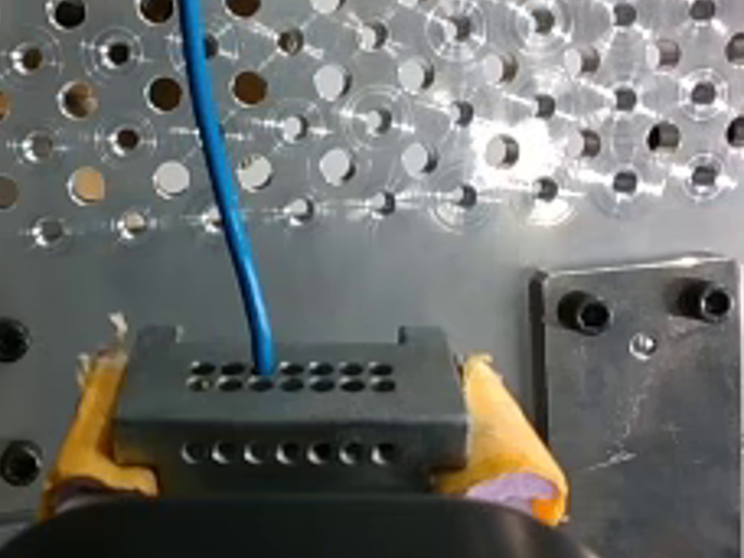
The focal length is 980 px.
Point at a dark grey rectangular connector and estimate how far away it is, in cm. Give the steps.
Position in the image: (344, 425)
Endpoints: (119, 411), (465, 411)
Size in the image = 465 - 119 = 346 px
Actual size: about 3.9 cm
Distance from the camera = focal length * actual size / size in the image = 980 * 3.9 / 346 = 11.0 cm
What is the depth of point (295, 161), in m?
0.234
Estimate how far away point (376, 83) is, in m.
0.233
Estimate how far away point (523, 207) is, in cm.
24.1
